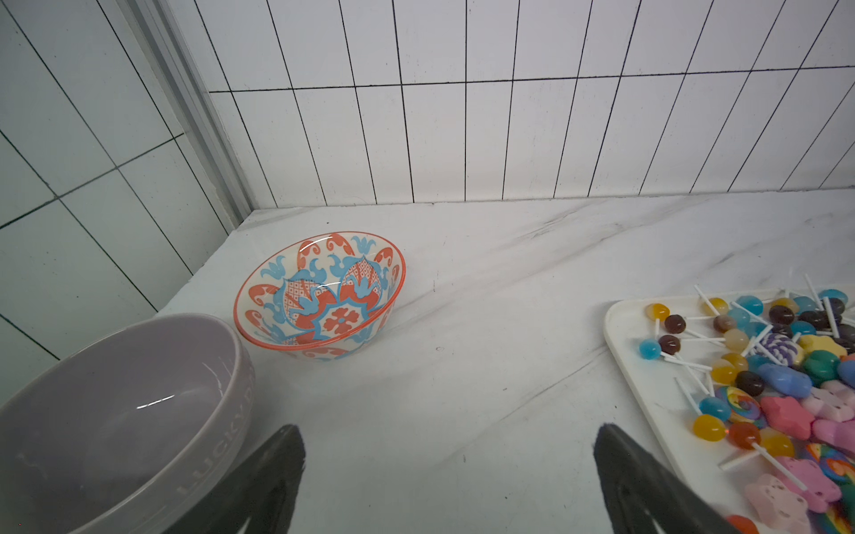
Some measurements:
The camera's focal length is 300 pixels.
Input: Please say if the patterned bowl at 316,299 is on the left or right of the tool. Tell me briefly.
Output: From what I can see, left.
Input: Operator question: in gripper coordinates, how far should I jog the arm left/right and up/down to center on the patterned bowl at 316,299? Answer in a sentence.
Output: To center the patterned bowl at 316,299 on the tool axis, the gripper moves 0.108 metres to the left and 0.050 metres down.
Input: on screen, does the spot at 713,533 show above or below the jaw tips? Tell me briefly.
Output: The spot at 713,533 appears below the jaw tips in the photo.
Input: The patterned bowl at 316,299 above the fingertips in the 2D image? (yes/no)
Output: Yes.
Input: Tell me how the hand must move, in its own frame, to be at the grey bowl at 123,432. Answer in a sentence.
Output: Measured from the fingertips in the gripper's frame, the grey bowl at 123,432 lies 0.178 metres to the left, 0.064 metres down and 0.048 metres forward.
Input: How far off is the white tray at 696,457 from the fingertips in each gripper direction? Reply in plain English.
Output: To get to the white tray: 0.145 metres to the right, 0.080 metres down and 0.045 metres forward.
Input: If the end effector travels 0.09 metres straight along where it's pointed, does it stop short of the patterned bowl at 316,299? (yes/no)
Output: yes
